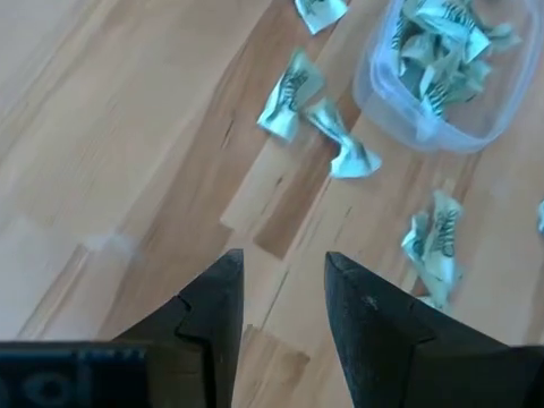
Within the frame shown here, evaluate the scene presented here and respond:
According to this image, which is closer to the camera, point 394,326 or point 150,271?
point 394,326

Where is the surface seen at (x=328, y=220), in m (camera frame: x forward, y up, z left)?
(0.230, -0.010, -0.034)

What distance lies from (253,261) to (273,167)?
0.189 feet

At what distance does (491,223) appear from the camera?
0.272 metres

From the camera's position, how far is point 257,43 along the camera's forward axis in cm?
23.0

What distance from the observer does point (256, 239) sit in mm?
214

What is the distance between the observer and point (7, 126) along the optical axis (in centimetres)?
17.8

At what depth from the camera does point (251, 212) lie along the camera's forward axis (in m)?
0.214

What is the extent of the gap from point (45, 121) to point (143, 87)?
54 mm

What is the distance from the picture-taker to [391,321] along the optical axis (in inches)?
2.67

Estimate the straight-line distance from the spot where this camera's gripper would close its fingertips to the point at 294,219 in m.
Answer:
0.114

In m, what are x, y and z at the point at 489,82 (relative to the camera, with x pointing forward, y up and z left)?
(0.290, 0.094, -0.167)

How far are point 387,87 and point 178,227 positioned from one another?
14.4 centimetres

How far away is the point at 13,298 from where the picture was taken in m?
0.170

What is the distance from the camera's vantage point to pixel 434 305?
0.243 meters

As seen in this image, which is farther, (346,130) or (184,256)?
(346,130)

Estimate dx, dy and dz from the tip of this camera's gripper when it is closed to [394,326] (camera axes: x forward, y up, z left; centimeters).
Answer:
(-4.3, -0.2, -1.7)

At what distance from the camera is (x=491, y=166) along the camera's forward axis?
0.916 feet

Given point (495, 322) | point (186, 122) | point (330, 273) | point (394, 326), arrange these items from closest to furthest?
point (394, 326), point (330, 273), point (186, 122), point (495, 322)

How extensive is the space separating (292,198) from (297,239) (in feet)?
0.081

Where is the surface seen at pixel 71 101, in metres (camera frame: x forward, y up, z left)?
(0.190, 0.055, 0.107)

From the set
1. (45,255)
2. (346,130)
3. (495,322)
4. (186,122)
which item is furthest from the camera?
(495,322)

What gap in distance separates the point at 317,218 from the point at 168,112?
0.108 m

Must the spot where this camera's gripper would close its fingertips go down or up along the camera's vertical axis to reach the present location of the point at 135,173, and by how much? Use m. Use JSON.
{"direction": "up", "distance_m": 0.036}

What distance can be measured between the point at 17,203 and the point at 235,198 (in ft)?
0.365

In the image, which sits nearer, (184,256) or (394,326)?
(394,326)

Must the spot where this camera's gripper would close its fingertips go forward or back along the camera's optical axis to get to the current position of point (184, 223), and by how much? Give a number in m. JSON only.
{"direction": "forward", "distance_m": 0.091}
